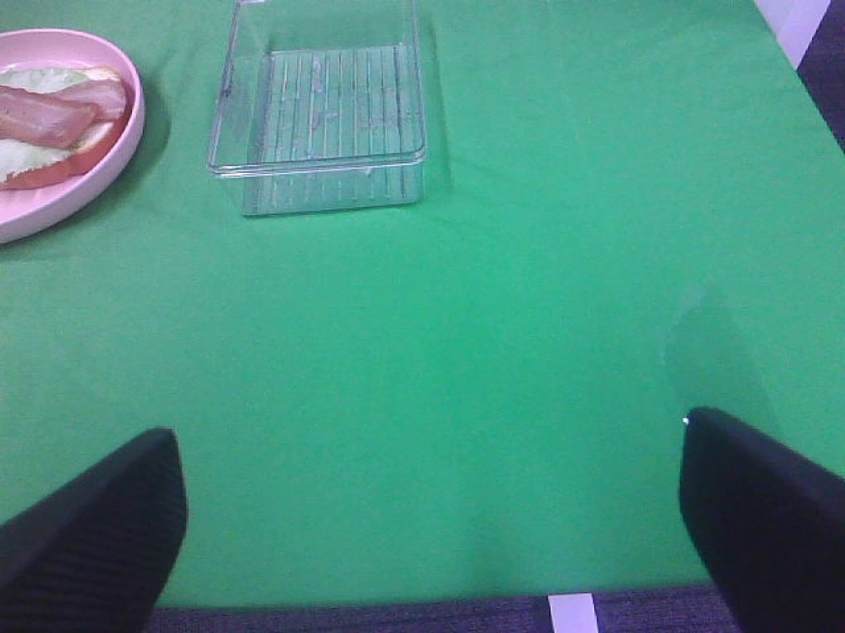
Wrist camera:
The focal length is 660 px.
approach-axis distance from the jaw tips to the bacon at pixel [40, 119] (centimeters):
36.8
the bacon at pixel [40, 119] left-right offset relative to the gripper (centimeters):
25.2 to the left
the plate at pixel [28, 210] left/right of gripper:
left
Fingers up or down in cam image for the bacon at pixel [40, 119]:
up
